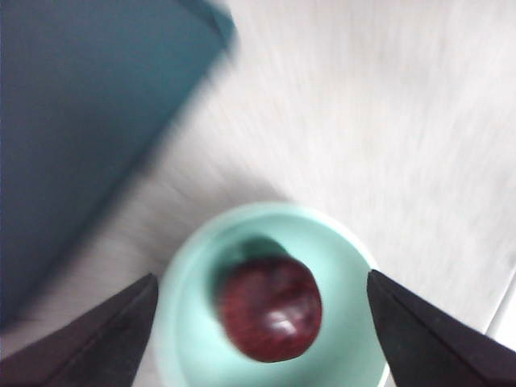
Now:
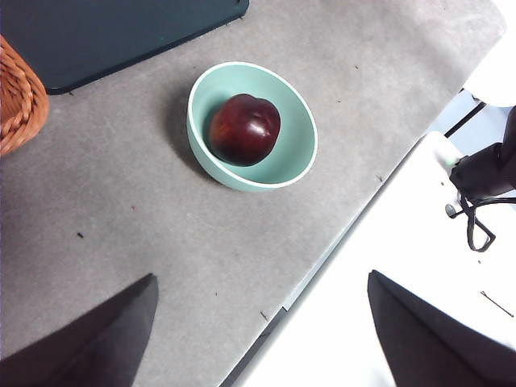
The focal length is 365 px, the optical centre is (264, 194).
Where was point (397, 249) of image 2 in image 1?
out of view
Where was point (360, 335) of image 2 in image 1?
out of view
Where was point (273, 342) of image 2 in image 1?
out of view
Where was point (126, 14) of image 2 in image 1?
[63, 152]
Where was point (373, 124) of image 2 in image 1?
[489, 157]
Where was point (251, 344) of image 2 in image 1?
out of view
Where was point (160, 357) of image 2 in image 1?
out of view
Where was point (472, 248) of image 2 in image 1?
out of view
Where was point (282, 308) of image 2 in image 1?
out of view
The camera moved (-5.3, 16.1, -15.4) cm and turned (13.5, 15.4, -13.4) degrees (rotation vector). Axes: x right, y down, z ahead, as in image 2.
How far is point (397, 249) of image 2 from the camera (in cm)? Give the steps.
Match in image 1: out of view, so can't triangulate
Depth by eye ≈ 40.6 cm
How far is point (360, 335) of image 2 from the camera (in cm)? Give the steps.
Match in image 1: out of view, so can't triangulate
Depth by eye ≈ 34.7 cm
